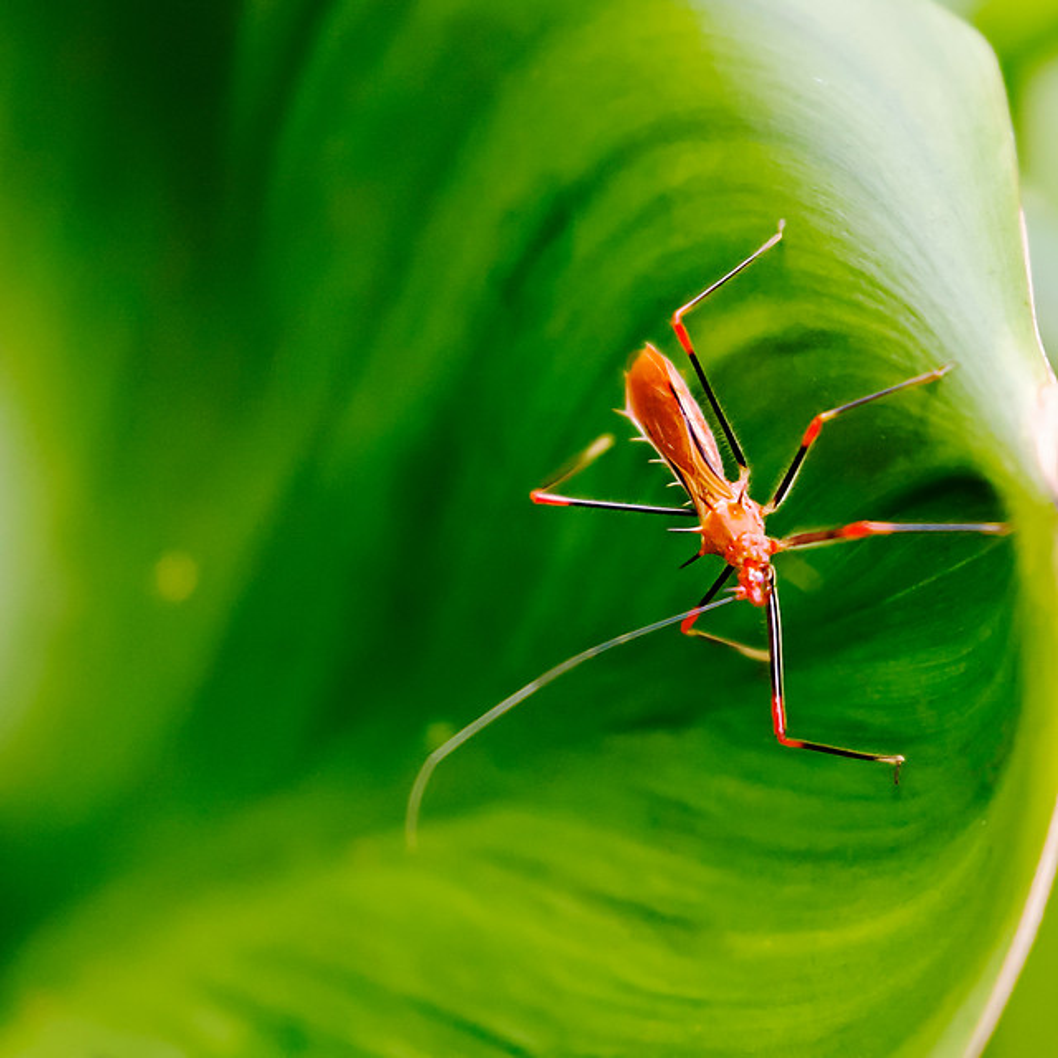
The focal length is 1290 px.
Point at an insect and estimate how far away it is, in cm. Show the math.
Position in the image: (713, 514)
Edges: (410, 842), (782, 222)
Span in pixels = sqrt((782 - 410)**2 + (842 - 222)**2) = 723 px
True span ~ 3.6 cm
Depth = focal length * true span / span in pixels = 1290 * 3.6 / 723 = 6.4 cm
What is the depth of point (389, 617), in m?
0.07
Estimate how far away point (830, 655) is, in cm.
6.2
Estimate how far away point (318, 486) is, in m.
0.07
